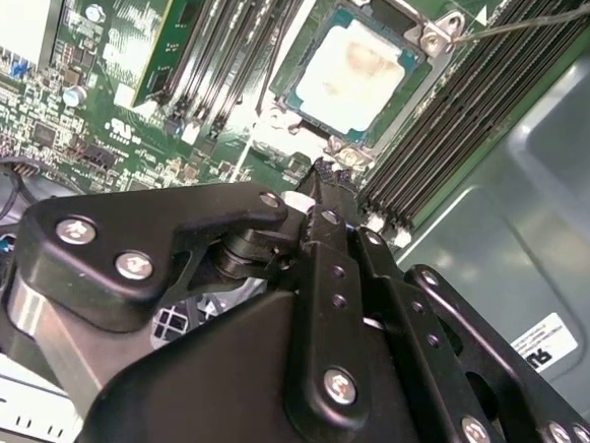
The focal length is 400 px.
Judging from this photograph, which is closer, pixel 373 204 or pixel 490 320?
pixel 490 320

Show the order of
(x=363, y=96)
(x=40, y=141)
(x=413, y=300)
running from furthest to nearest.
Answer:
(x=40, y=141)
(x=363, y=96)
(x=413, y=300)

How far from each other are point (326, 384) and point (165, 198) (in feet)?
0.18

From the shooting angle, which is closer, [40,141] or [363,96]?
[363,96]

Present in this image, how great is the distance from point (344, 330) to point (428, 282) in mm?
49

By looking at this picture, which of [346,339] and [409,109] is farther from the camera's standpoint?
[409,109]

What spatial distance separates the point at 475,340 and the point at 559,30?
0.16 metres

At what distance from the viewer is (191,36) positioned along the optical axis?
0.19m

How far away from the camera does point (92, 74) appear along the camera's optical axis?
0.21 meters

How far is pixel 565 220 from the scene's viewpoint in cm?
16.5

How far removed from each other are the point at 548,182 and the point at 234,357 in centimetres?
17.5

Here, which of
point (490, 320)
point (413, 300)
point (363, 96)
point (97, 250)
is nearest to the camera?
point (97, 250)

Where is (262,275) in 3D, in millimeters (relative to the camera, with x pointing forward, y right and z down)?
(114, -9, 15)

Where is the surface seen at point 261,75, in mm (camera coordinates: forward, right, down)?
(202, -17, -74)

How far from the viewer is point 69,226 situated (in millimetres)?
69

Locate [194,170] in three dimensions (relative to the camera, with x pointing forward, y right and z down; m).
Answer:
(0.235, -0.059, -0.030)

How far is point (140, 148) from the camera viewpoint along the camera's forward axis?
0.23m

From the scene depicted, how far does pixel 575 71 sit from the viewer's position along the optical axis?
0.19 metres

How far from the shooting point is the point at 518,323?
0.538ft

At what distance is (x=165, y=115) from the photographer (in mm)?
217

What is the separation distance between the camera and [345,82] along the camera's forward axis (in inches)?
7.72
